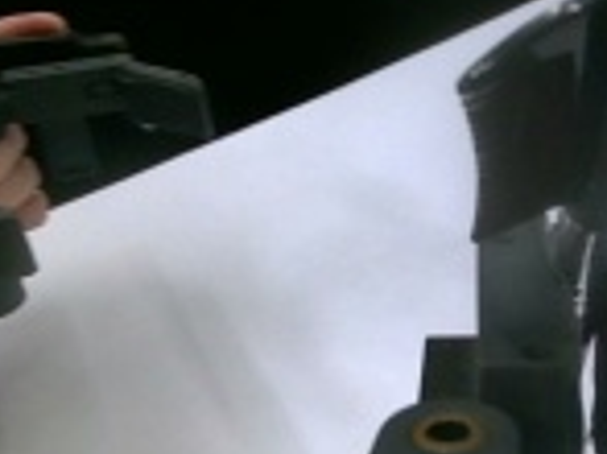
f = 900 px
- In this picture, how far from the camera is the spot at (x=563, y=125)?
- 3.2 in
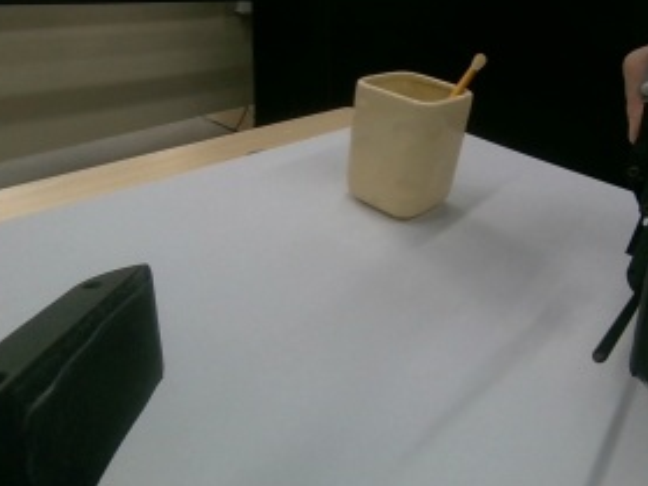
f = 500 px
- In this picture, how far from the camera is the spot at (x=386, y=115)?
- 16.3 in
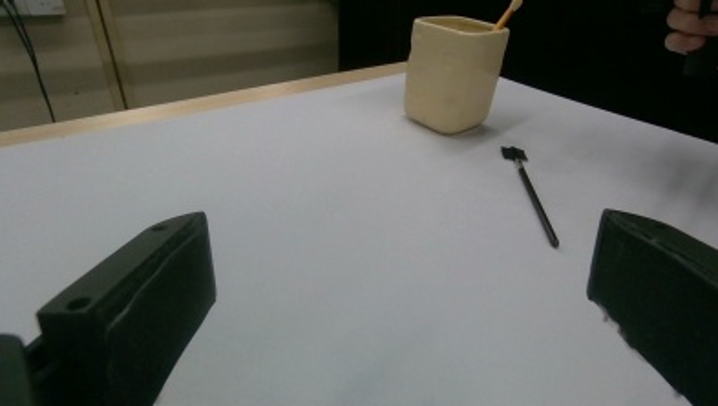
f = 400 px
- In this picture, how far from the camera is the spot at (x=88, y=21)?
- 47.0 in
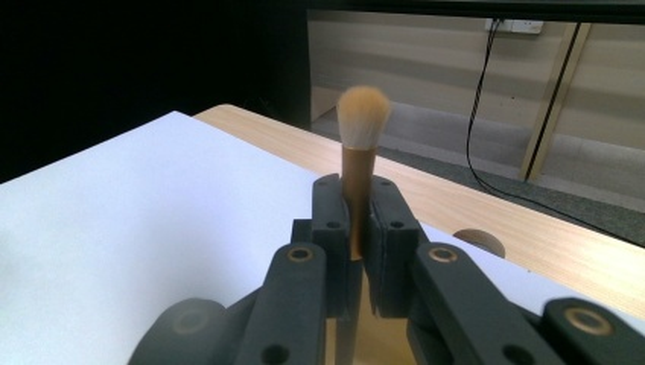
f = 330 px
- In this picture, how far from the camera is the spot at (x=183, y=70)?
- 50.3 in
